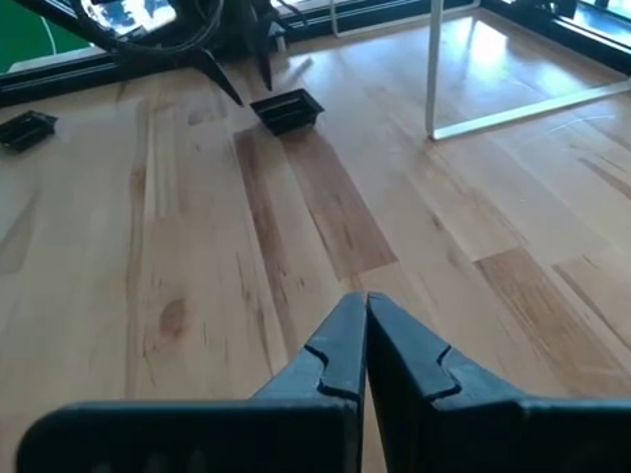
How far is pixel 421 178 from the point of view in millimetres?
353

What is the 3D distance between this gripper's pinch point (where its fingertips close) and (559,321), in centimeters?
18.4

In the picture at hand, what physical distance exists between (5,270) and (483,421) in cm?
38.9

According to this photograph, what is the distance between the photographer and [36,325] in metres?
0.291

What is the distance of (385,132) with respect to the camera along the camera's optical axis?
16.23 inches

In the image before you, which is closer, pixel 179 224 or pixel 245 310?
pixel 245 310

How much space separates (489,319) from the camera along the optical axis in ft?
0.812

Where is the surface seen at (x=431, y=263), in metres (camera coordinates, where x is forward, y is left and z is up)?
(0.285, -0.078, -0.018)

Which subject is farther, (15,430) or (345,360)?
(15,430)

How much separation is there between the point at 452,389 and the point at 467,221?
26.8 cm

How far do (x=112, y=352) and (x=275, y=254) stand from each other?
122 millimetres

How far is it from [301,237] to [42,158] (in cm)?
32.7

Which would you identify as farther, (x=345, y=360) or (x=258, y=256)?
(x=258, y=256)

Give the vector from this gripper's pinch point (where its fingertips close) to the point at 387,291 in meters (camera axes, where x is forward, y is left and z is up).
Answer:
(0.164, -0.032, -0.016)

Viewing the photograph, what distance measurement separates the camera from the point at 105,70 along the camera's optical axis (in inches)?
23.18

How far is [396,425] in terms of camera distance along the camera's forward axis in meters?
0.075

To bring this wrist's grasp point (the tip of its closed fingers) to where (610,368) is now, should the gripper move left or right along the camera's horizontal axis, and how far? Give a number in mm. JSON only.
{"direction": "right", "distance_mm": 140}

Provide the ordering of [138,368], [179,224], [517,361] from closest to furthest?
1. [517,361]
2. [138,368]
3. [179,224]

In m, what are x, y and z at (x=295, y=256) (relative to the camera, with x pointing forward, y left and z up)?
(0.306, 0.014, -0.014)

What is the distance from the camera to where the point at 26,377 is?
261mm

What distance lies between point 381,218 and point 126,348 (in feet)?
0.640

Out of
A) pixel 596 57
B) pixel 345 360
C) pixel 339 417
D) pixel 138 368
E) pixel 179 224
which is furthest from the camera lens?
pixel 596 57

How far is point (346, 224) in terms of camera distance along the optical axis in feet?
1.065

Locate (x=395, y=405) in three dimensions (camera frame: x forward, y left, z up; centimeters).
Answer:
(7.5, -1.4, -3.0)

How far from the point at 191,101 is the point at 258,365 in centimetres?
38.2

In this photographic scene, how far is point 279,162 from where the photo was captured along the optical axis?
397mm

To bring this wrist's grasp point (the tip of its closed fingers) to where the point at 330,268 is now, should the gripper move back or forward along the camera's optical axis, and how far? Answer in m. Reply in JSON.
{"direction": "forward", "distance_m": 0.184}
